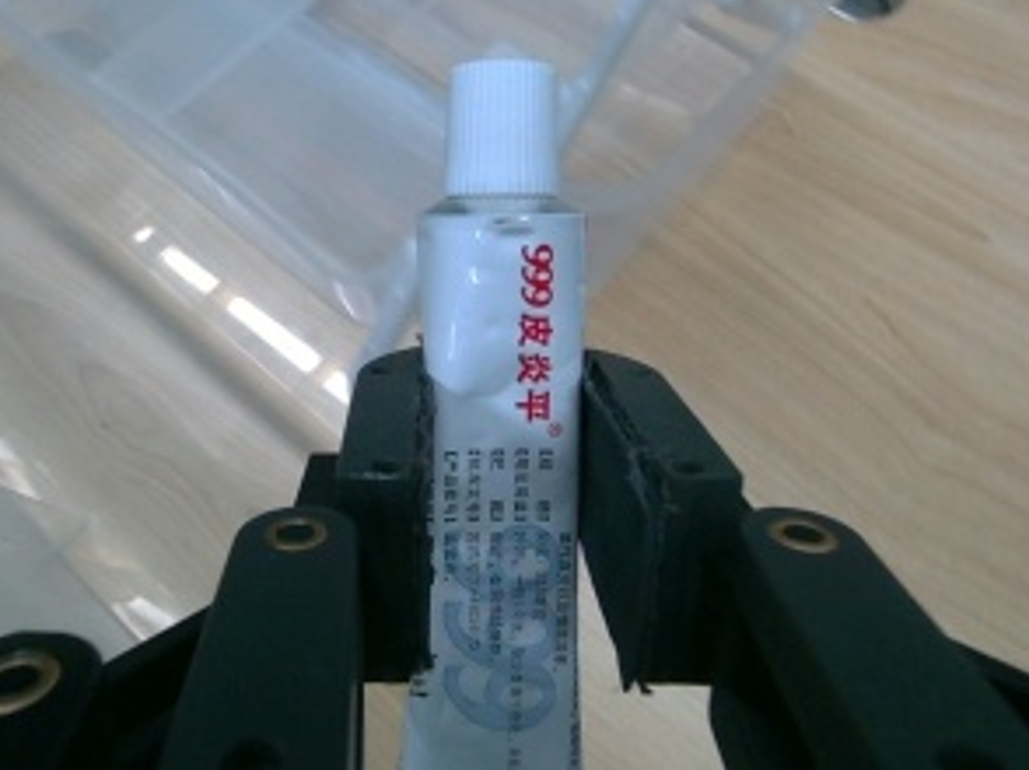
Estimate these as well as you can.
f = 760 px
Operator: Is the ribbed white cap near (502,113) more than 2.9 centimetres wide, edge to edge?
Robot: no
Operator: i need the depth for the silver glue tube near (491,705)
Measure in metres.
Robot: 0.09 metres
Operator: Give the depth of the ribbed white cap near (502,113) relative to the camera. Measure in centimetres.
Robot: 10 centimetres
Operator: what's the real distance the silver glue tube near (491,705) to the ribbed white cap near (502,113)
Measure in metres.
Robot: 0.08 metres
